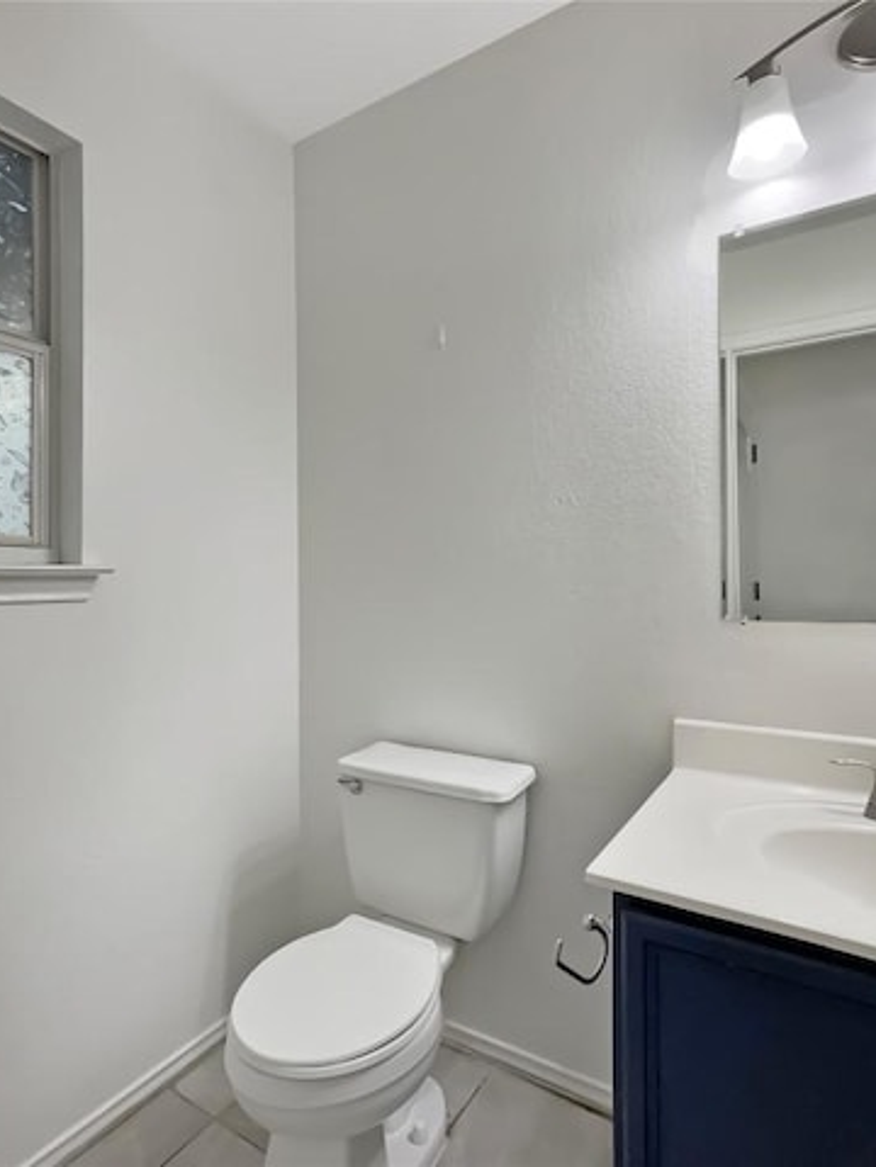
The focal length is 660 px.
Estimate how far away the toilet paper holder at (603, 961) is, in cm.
141.7
